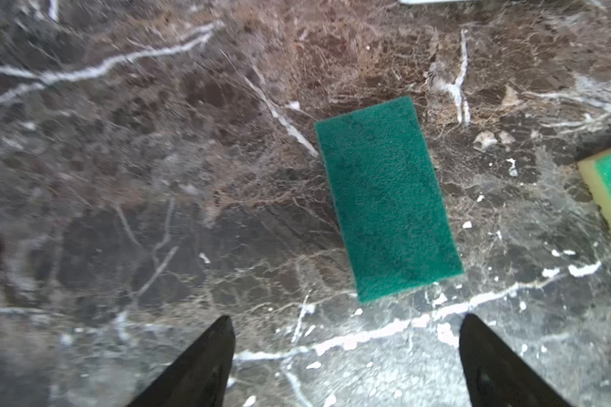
Prompt: Relative to my fingertips, how far to the side is the dark green sponge seen at 387,198?
a: 0.031 m to the right
b: 0.031 m to the left
Response: a

Prompt: Can you tell how far the dark green sponge seen at 387,198 is from the camera?
a: 0.058 m
b: 0.102 m
c: 0.179 m
d: 0.033 m
Response: c

